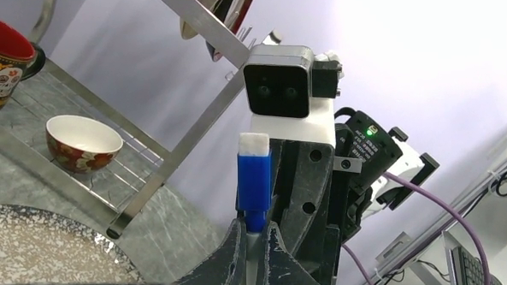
The plate at (46, 247) — how far ahead of the fingertips along the approach axis in cm? Answer in JSON.
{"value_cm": 12.9}
right shift needed to reach the plate at (46, 247)? Answer in JSON.
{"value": false}
